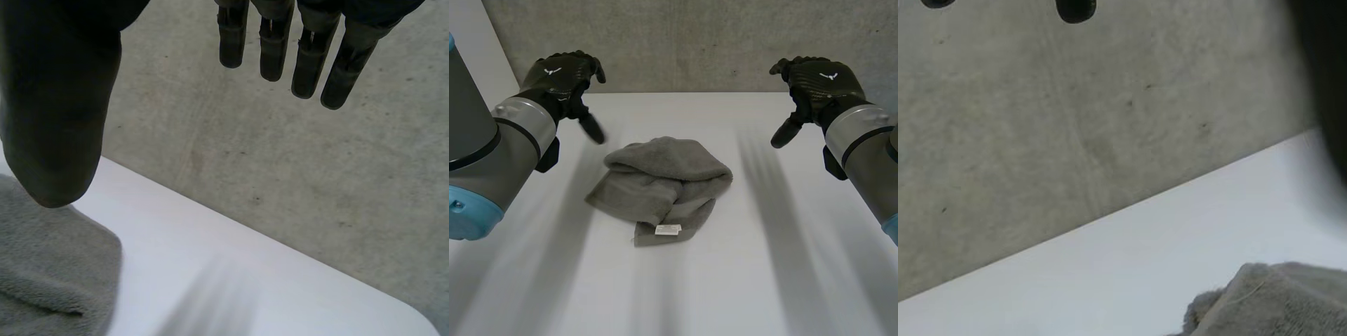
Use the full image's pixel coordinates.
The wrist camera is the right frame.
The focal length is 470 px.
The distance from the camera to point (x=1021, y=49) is 0.627 m.
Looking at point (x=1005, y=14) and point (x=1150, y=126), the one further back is point (x=1150, y=126).
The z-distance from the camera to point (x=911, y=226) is 0.617 m.
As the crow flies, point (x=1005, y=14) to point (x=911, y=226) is 0.316 m.
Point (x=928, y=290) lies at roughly 0.639 m from the camera.
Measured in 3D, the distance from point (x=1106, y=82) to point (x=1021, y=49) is 0.135 m.
